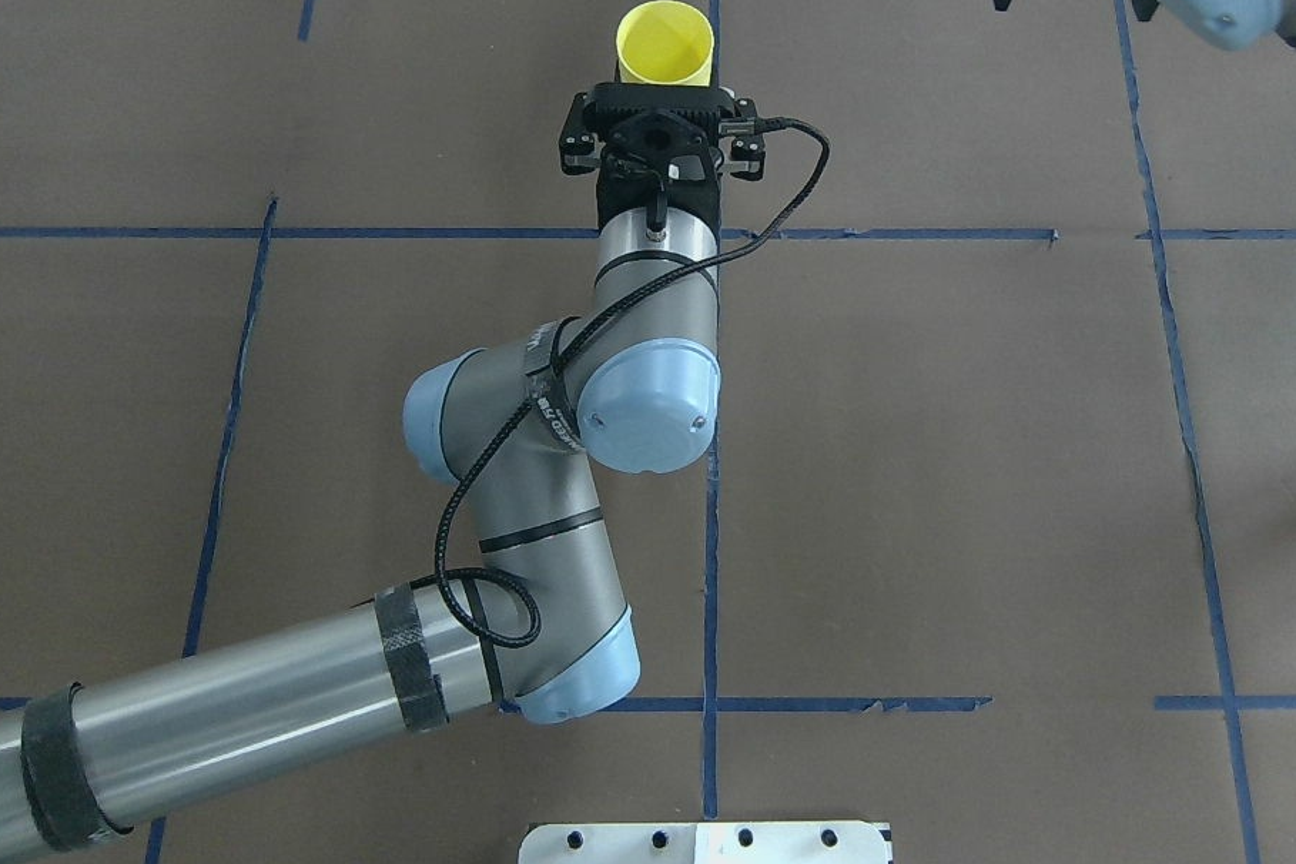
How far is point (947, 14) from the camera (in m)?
0.98
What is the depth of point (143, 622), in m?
0.77
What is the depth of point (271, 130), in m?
0.93
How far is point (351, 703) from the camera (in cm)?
52.7
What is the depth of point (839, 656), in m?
0.77
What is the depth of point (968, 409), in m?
0.84
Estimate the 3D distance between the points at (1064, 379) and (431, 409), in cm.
53.1
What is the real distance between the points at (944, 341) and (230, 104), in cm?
69.8
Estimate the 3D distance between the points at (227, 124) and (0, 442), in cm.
33.4
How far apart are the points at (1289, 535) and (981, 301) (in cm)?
30.8
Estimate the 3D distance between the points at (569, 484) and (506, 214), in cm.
39.1
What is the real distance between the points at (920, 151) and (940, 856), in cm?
59.1
